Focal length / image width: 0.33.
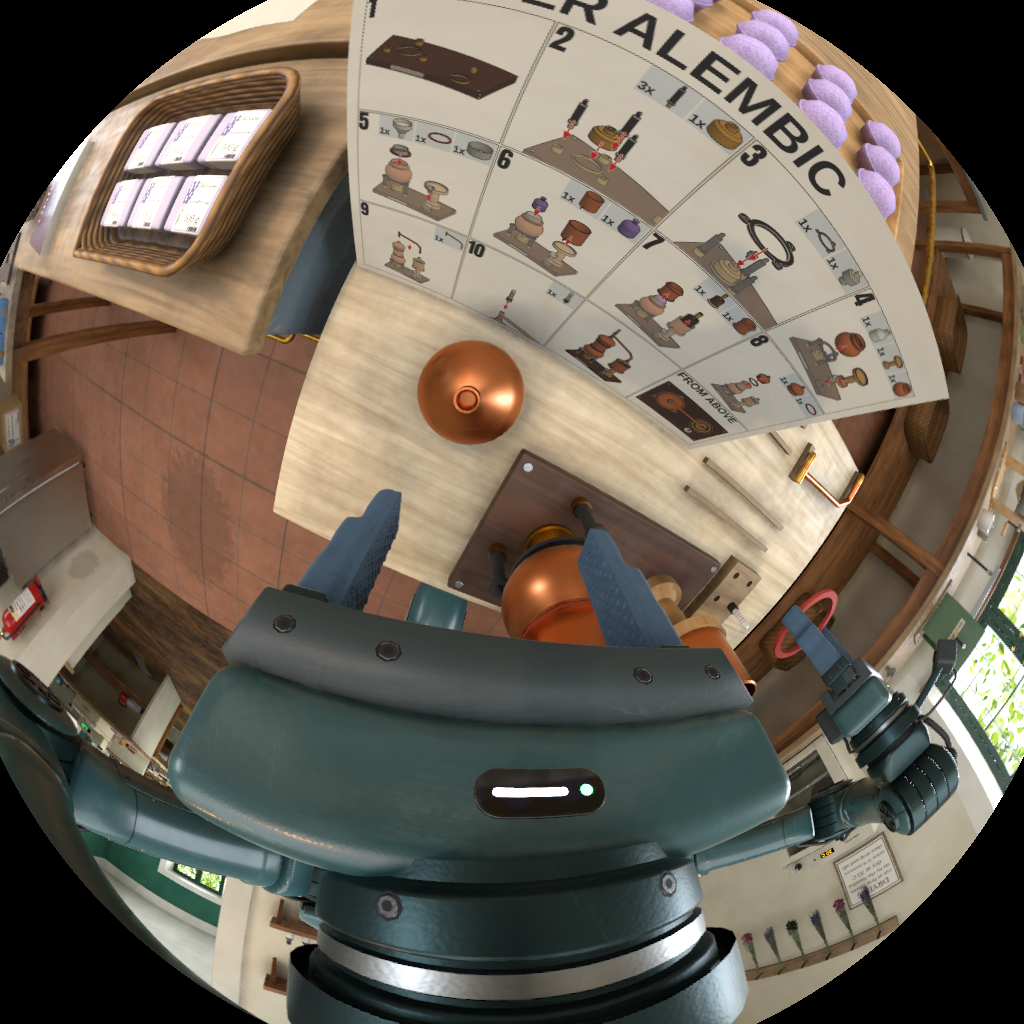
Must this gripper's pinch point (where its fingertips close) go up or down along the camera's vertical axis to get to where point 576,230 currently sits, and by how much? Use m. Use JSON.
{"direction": "up", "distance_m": 0.185}

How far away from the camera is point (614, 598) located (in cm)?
11.7

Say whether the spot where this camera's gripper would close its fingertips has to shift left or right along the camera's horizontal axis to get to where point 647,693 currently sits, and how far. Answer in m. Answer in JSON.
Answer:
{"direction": "right", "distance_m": 0.035}

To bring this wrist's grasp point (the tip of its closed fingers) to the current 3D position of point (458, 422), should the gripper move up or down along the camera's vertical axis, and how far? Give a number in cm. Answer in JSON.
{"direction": "up", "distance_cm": 8.6}

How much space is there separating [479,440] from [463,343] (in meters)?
0.090

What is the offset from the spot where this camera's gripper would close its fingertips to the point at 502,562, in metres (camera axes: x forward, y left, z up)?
(0.211, 0.002, -0.046)

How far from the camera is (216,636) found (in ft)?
4.918

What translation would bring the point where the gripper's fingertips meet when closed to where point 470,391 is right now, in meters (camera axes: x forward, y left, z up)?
(0.104, 0.025, 0.103)

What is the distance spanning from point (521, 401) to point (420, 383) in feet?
0.305

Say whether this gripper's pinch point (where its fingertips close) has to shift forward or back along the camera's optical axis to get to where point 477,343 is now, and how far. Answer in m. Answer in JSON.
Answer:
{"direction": "forward", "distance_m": 0.120}

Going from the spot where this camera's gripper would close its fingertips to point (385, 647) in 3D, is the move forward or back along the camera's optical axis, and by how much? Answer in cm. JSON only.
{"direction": "back", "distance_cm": 9.8}

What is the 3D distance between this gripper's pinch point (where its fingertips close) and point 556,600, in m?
0.127

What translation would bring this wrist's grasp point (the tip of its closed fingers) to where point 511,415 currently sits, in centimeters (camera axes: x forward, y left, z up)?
(14.6, -0.8, 9.5)

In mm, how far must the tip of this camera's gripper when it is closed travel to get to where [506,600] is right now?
149

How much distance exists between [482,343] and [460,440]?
9.1cm

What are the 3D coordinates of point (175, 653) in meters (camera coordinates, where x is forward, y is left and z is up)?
(1.620, 2.710, -1.140)

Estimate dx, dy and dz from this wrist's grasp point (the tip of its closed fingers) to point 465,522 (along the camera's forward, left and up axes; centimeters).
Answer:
(24.6, 4.7, -0.4)

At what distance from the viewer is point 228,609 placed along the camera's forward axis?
1.394m

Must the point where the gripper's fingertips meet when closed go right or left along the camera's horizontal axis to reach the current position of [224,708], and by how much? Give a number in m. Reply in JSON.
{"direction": "left", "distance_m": 0.034}

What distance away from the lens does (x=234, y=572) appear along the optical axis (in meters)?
1.285
